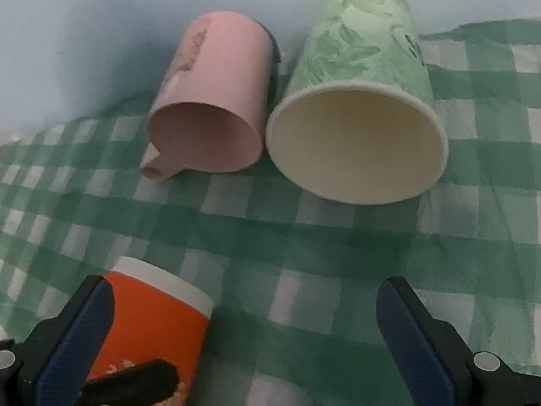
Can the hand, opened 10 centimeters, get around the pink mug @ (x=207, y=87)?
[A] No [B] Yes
B
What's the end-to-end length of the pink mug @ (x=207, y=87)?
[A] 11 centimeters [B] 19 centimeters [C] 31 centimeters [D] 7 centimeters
A
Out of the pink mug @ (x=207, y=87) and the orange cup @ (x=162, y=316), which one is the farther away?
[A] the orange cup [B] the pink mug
B
